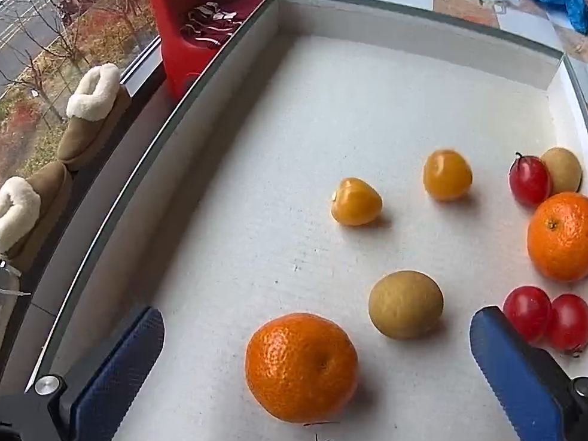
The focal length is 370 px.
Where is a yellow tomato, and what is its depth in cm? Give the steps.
Pixel: (446, 174)
Opposite edges: (447, 149), (447, 202)
Size in the image = 202 - 149 = 53 px
True size ≈ 2.4 cm
Distance from the camera = focal length · true size / size in the image = 370 · 2.4 / 53 = 16.8 cm
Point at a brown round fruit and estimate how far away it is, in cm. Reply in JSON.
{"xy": [406, 304], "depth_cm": 12.0}
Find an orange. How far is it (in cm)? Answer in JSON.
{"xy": [301, 368], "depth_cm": 9.9}
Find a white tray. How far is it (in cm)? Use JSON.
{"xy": [371, 26], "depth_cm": 23.0}
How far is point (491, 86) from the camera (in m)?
0.22
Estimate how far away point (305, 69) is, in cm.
22.4
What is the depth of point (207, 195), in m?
0.17
